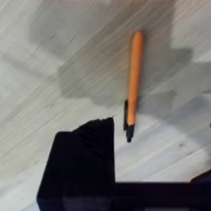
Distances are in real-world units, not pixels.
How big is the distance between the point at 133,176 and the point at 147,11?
0.250 metres

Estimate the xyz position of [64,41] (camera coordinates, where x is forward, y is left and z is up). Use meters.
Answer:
(0.210, 0.040, 0.062)

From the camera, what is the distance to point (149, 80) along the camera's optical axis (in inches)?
9.44

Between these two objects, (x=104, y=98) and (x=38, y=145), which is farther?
(x=38, y=145)

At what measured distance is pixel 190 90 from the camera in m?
0.251

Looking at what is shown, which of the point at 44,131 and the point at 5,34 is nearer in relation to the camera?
the point at 5,34

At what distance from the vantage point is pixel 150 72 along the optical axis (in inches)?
9.21

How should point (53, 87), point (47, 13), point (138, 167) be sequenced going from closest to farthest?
point (47, 13) → point (53, 87) → point (138, 167)

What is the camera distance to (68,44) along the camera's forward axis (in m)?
0.212

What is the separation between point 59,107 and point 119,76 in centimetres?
8.1

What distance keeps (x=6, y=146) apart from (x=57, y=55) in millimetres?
151

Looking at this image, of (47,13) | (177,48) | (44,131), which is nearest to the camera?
(47,13)

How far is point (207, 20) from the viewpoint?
0.668 feet

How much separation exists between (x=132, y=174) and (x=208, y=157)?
123 millimetres

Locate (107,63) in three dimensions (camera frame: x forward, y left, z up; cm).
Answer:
(22.5, -0.2, 4.5)

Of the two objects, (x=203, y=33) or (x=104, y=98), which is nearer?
(x=203, y=33)

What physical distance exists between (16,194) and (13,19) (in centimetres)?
27.9

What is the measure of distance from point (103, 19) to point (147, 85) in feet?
0.290

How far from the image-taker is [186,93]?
253 millimetres

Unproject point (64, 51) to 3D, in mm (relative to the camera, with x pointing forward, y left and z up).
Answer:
(216, 40, 54)

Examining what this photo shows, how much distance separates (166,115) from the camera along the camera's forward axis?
272 millimetres

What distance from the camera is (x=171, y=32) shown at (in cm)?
20.8

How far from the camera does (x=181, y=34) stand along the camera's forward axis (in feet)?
0.690
